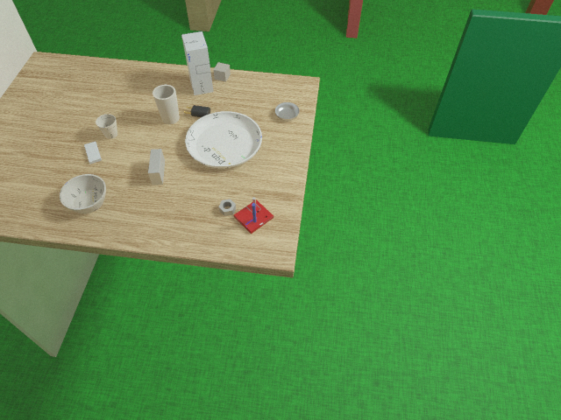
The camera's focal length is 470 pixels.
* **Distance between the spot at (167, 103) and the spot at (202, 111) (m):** 0.095 meters
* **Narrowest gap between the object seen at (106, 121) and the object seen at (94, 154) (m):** 0.026 meters
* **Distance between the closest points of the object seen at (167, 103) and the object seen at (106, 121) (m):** 0.102 meters
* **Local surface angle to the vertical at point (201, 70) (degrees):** 0°
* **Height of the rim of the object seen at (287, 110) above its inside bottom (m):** 0.013 meters
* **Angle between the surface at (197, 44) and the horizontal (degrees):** 1°
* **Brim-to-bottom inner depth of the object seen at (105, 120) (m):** 0.042 meters
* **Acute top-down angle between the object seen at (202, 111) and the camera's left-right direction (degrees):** 11°
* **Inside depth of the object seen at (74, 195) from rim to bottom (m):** 0.035 meters
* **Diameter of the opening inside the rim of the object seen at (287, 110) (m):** 0.061 meters
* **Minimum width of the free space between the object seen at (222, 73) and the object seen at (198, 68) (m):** 0.013 meters
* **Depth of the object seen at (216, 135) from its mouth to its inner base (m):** 0.020 meters
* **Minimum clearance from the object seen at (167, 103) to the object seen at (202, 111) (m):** 0.014 meters
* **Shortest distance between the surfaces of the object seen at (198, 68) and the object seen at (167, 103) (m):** 0.075 meters
